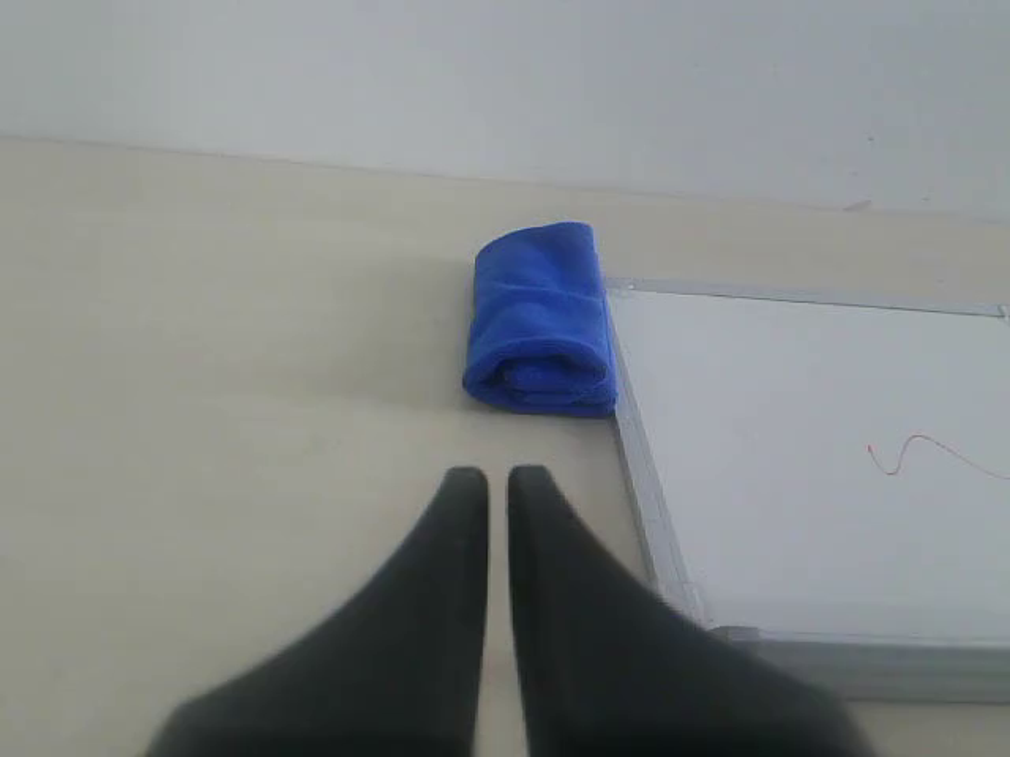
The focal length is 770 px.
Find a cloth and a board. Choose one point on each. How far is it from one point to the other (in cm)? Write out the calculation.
Cloth: pixel (538, 322), depth ~ 41.6 cm
Board: pixel (805, 442), depth ~ 43.1 cm
Gap across the image ~ 16.2 cm
Depth gap = 43.1 - 41.6 = 1.5 cm
Distance = sqrt(gap across the image**2 + depth gap**2) = sqrt(16.2**2 + 1.5**2) = 16.3 cm
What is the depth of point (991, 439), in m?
0.45
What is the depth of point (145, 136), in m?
0.65
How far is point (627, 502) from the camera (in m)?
0.38
